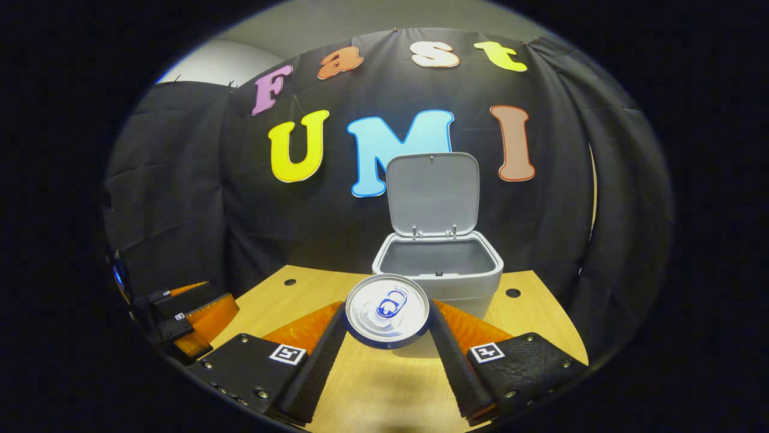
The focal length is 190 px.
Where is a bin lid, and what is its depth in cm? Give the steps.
Position in the image: (434, 182)
Opposite edges: (387, 196), (479, 193)
Size in the image = √((479 − 387)² + (196 − 193)²) = 92 px
Real size ≈ 19.2 cm
Depth = focal length × real size / size in the image = 190 × 19.2 / 92 = 39.7 cm
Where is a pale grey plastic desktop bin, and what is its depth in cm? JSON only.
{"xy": [436, 251], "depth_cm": 42.4}
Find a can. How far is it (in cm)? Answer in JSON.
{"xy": [388, 304], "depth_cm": 12.8}
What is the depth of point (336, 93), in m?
0.546
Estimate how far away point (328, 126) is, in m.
0.583
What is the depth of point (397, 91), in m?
0.503
